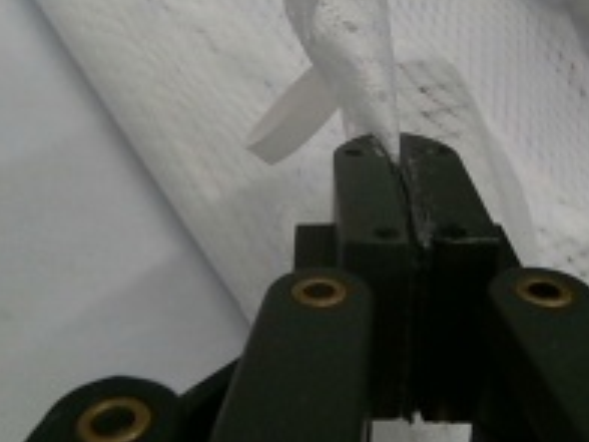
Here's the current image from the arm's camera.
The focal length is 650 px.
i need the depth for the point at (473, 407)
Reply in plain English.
The distance between the lens and the point at (473, 407) is 87 mm.

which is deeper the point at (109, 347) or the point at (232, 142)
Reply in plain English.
In this photo, of the point at (109, 347) and the point at (232, 142), the more distant one is the point at (232, 142).

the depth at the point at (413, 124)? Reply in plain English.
Judging by eye, the point at (413, 124) is 169 mm from the camera.

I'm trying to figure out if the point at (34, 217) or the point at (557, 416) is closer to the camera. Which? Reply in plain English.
Comparing the point at (34, 217) and the point at (557, 416), the smaller distance from the camera belongs to the point at (557, 416).

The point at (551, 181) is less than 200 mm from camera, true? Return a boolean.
false

